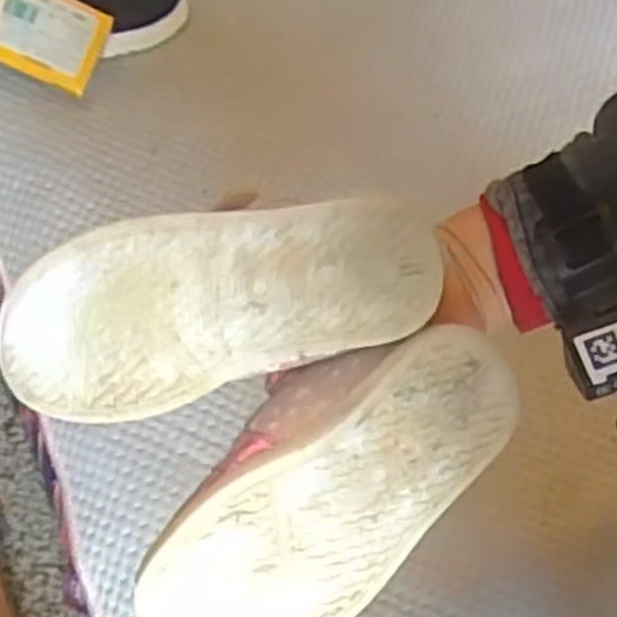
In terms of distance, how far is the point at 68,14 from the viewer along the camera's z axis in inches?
37.21

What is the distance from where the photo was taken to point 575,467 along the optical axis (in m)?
0.74

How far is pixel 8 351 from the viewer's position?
1.179 feet

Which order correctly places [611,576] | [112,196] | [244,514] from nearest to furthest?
1. [244,514]
2. [611,576]
3. [112,196]

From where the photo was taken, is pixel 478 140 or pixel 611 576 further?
pixel 478 140

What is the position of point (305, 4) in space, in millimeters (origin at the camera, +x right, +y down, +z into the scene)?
(-2, -349, 1042)

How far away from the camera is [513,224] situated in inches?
16.64

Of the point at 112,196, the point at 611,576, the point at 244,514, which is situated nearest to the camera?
the point at 244,514

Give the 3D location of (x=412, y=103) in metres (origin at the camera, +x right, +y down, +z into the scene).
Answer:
(0.112, -0.220, 0.962)

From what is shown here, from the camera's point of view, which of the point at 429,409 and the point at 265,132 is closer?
the point at 429,409

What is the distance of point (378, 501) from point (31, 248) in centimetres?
62.1

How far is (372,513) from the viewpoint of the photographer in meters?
0.35

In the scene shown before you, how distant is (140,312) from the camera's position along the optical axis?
0.35 metres

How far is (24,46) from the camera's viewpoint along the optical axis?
36.75 inches

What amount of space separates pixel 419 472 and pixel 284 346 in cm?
7.2

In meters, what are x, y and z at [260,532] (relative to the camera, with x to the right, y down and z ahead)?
(-0.017, 0.083, 0.339)

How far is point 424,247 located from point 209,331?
0.290 feet

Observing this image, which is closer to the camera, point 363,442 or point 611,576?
point 363,442

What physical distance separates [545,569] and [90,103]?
64.3cm

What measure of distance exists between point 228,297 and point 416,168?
2.078 ft

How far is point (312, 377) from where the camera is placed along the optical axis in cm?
37.6

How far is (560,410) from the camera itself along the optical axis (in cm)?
75.8

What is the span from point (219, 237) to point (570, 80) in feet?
2.41
